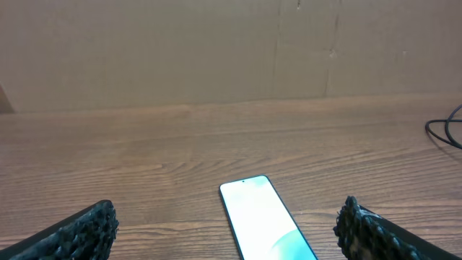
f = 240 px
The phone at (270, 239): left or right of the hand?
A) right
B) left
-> A)
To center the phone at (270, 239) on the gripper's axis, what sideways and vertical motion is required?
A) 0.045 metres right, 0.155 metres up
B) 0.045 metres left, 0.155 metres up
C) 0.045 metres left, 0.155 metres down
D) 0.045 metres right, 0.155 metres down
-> D)
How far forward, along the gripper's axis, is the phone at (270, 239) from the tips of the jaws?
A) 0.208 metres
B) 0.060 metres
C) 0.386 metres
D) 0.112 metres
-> D)
